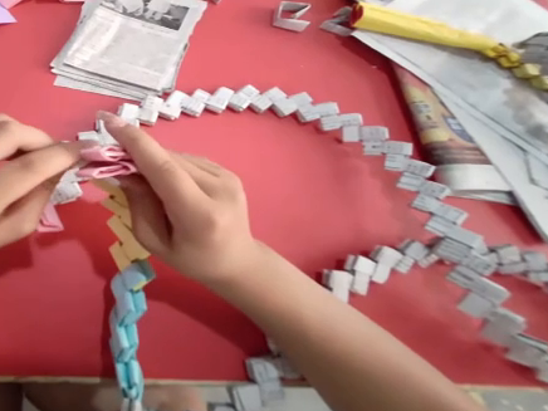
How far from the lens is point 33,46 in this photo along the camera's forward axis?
278 millimetres

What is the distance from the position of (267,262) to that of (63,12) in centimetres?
33.3

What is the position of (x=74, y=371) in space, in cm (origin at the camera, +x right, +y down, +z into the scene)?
(-12.4, 14.0, 26.4)

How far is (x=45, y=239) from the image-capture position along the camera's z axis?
10.30 inches

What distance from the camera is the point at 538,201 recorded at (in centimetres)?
48.4

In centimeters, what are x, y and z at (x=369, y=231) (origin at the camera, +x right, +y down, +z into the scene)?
(7.1, 2.4, 40.0)

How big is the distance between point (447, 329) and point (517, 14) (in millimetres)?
489

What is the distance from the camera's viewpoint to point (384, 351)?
30.4 centimetres

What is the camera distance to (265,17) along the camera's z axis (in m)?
0.41

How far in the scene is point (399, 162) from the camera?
1.326ft

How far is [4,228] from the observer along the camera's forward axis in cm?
16.2

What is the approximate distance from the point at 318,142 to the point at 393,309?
0.587 feet

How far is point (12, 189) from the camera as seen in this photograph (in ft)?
0.45

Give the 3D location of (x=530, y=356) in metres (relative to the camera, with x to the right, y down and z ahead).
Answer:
(0.154, 0.123, 0.401)

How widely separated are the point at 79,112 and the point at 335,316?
0.25 metres

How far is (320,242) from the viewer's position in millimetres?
381
